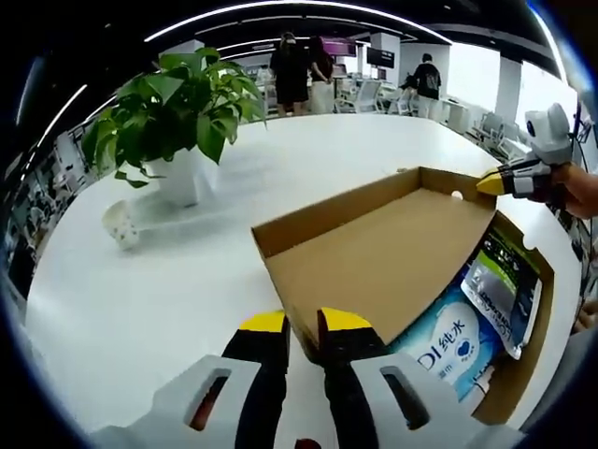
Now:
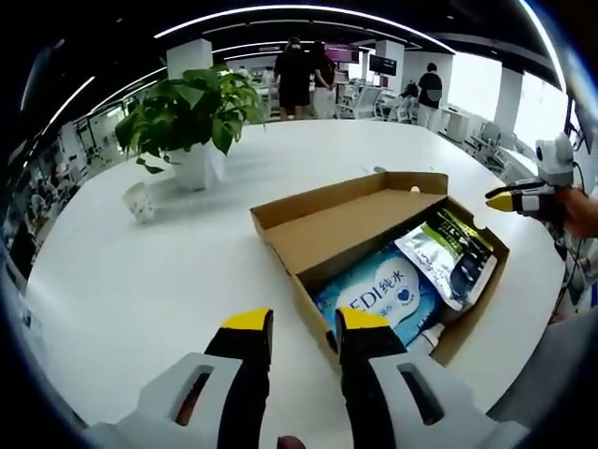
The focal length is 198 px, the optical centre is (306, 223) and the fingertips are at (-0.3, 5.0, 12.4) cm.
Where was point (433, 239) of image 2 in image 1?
[491, 272]
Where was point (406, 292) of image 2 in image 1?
[467, 344]
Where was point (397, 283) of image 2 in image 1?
[458, 336]
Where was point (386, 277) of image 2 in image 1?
[446, 330]
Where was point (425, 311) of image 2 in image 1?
[483, 361]
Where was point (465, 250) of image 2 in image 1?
[519, 279]
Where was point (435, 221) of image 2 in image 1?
[490, 245]
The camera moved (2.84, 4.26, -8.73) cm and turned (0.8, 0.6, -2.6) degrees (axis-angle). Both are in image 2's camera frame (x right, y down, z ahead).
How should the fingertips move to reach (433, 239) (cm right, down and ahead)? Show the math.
Same point in image 1: (491, 272)
Lens distortion: too large to triangulate
Estimated depth ≈ 22.3 cm
Right of the camera ≈ 16.8 cm
Down from the camera ≈ 2.2 cm
Offset = (right, down, depth) − fingertips = (16.8, 2.2, 22.3) − (-0.3, 5.0, 12.4) = (17.1, -2.8, 9.9) cm
Between the fingers? no
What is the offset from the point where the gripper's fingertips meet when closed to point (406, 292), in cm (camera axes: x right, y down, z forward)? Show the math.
Same point in image 1: (467, 344)
Lens distortion: too large to triangulate
Estimated depth ≈ 20.0 cm
Right of the camera ≈ 11.8 cm
Down from the camera ≈ 8.1 cm
Offset = (right, down, depth) − fingertips = (11.8, 8.1, 20.0) − (-0.3, 5.0, 12.4) = (12.1, 3.1, 7.6) cm
Between the fingers? no
